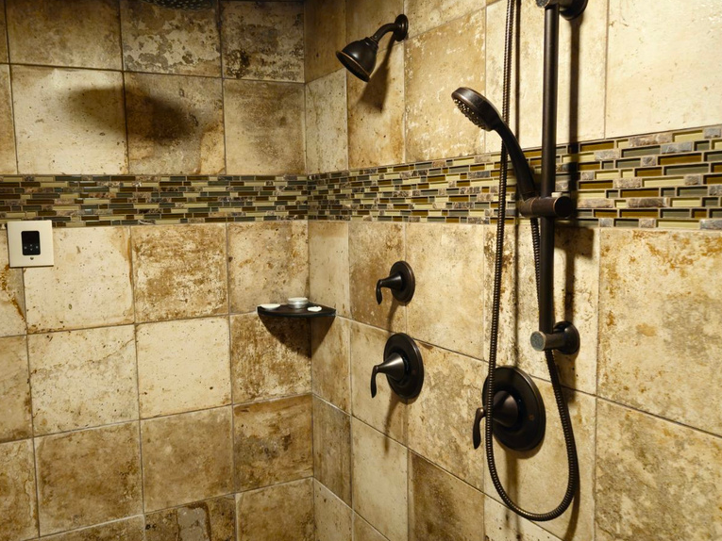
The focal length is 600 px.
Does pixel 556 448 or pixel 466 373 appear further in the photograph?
pixel 466 373

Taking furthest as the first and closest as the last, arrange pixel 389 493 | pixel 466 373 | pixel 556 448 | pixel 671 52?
pixel 389 493 → pixel 466 373 → pixel 556 448 → pixel 671 52

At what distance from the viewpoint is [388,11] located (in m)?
1.60

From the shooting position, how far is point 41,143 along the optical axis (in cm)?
171

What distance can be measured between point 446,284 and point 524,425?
14.5 inches

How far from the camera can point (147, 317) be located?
189 centimetres

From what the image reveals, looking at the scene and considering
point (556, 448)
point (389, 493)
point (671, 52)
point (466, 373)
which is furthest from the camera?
point (389, 493)

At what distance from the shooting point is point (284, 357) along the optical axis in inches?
83.5

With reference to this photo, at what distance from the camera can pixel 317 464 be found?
2.18 m

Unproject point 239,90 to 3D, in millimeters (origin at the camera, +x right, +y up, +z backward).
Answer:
(-413, 611, -1982)

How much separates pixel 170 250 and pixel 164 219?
0.34 ft

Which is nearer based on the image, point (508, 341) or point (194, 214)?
point (508, 341)

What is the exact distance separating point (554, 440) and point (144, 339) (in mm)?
1279

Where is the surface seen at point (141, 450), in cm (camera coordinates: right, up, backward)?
(-72, -59, -192)

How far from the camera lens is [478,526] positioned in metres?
1.43

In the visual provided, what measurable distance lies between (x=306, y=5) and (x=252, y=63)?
0.28m

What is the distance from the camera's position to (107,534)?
188 cm

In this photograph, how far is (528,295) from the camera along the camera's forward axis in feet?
4.09

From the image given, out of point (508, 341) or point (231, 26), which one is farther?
point (231, 26)

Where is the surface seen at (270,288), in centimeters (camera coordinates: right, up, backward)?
(-32, -6, -208)

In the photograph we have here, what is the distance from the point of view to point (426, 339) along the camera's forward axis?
1550 mm

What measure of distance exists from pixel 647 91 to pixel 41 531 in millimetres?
1985

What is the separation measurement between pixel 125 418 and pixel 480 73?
4.85 ft
